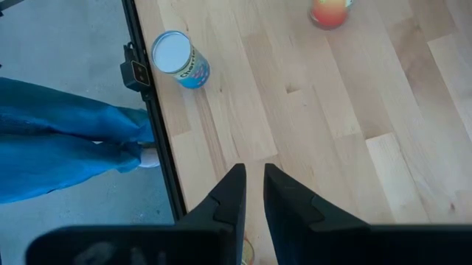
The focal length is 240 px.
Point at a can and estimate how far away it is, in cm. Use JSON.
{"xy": [179, 61], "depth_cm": 36.2}
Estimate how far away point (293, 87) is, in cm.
42.1
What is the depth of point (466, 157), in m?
0.36
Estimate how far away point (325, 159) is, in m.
0.40
